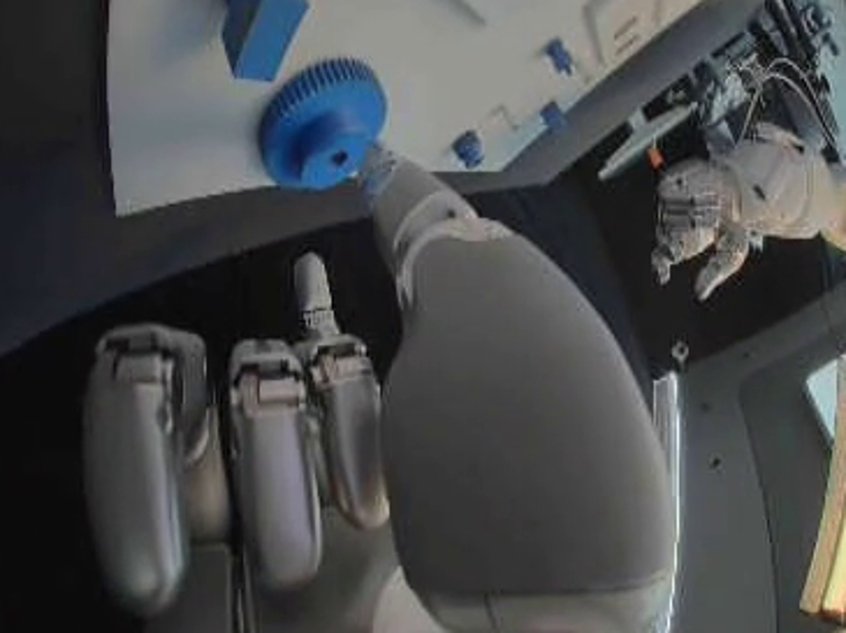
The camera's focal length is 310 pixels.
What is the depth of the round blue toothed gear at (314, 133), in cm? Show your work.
Physical span ≈ 5.6 cm
Edge pixels: (271, 176), (375, 73)
Apparent span = √((375 - 271)² + (176 - 73)²) = 146 px
Depth = focal length · physical span / apparent span = 310 · 5.6 / 146 = 11.9 cm
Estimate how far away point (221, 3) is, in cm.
6.1
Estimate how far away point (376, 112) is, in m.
0.127
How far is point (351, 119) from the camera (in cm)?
11.7
